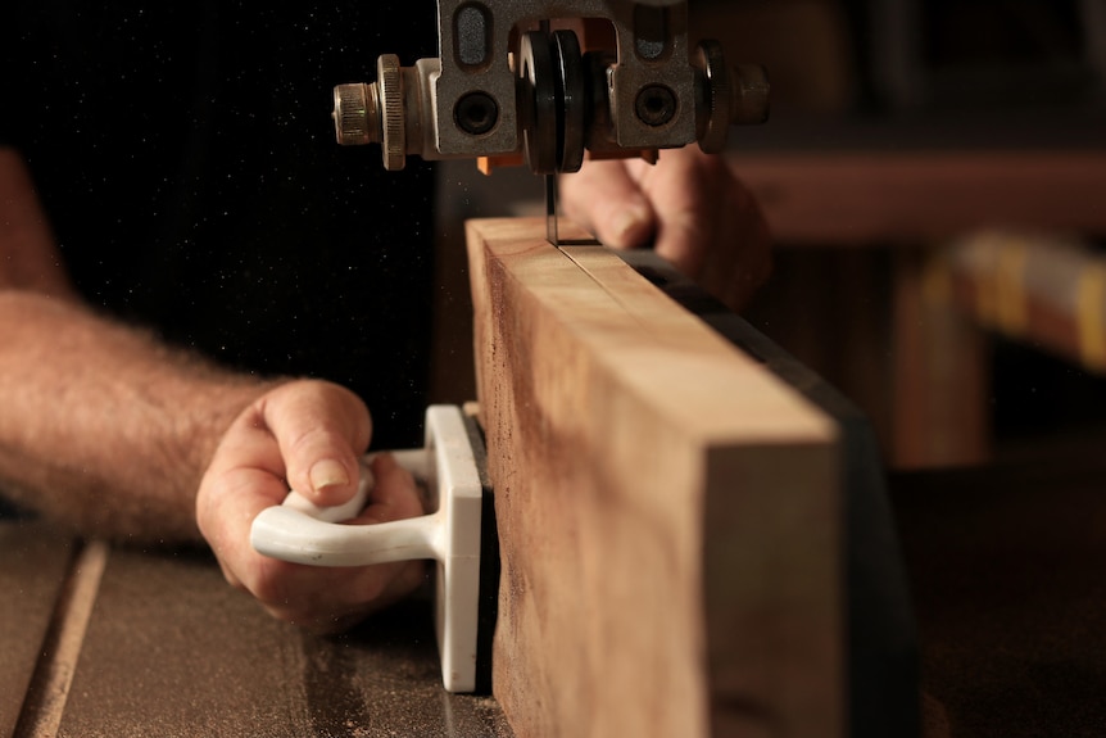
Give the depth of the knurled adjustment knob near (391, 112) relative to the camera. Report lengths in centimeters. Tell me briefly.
Estimated at 68.4 centimetres.
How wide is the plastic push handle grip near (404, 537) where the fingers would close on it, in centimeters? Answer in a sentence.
My estimate is 7.5 centimetres.
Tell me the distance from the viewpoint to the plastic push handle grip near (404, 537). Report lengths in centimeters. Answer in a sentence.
I'd say 72.3 centimetres.
